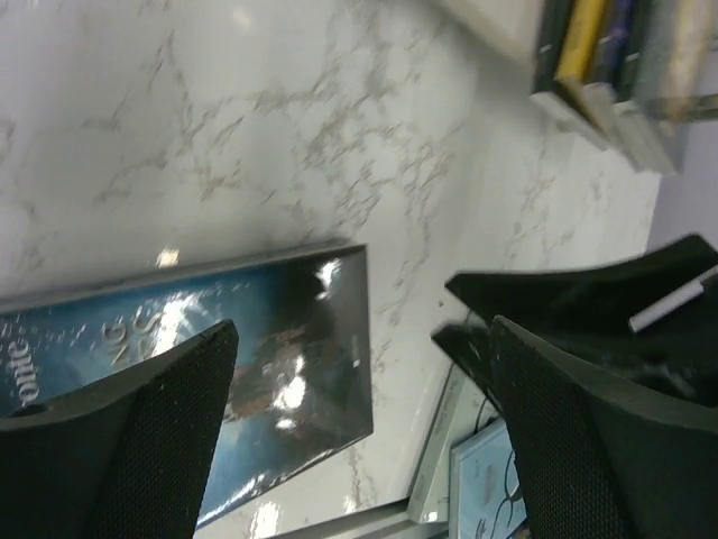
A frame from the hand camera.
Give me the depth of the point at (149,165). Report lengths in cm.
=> Roughly 22.5 cm
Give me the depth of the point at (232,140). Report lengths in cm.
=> Roughly 25.2 cm
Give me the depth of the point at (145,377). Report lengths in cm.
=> Roughly 9.4 cm
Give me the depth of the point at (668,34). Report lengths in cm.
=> Roughly 31.1 cm
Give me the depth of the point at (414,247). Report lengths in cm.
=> Roughly 36.7 cm
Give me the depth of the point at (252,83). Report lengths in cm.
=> Roughly 25.5 cm
